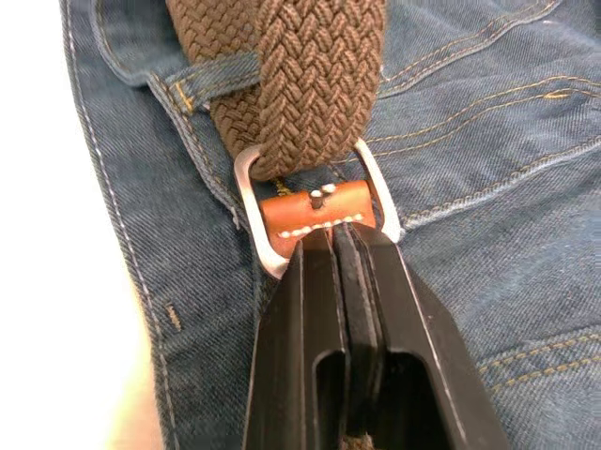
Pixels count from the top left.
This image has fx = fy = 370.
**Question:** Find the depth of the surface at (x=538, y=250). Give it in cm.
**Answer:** about 10.5 centimeters

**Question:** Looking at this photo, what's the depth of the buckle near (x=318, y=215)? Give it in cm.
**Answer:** about 9.4 centimeters

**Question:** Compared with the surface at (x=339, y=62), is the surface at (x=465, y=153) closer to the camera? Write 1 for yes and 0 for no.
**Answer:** 0

